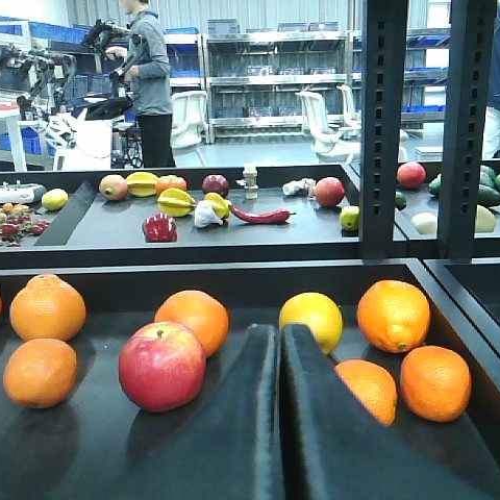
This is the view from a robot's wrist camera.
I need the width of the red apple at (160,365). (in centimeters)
9.2cm

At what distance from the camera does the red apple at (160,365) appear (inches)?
21.6in

